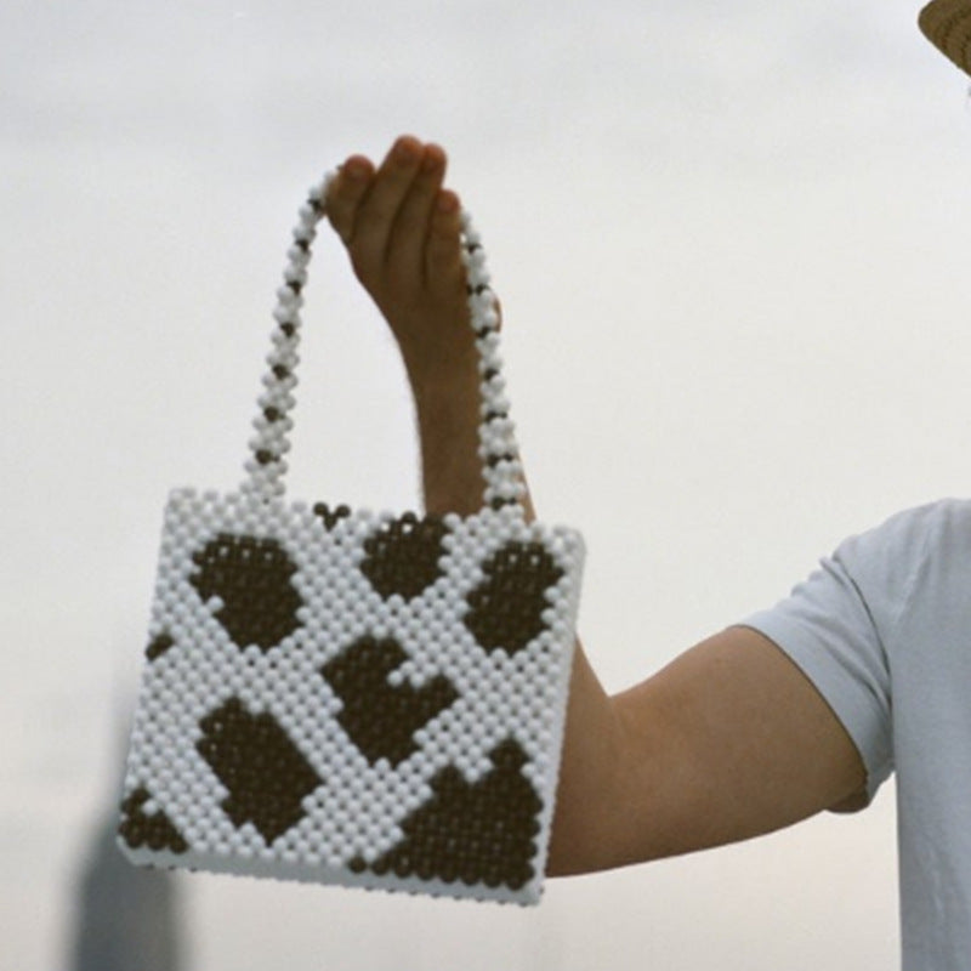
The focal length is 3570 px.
From the spot at (579, 813) to the beaded handle at (288, 361) it is 1.4 feet.
Measured from the camera, the beaded handbag is 6.6 feet away.
The depth of the beaded handle is 6.7 feet.
Of the two, the spot at (880, 573) and the spot at (278, 623), the one nearest the camera is the spot at (278, 623).
The segment joining the spot at (278, 623) and the spot at (816, 620) has a length of 1.9 feet.
Measured from the camera, the spot at (579, 813) is 7.6 feet away.
The distance between the lens and the spot at (816, 620) is 8.2 feet.
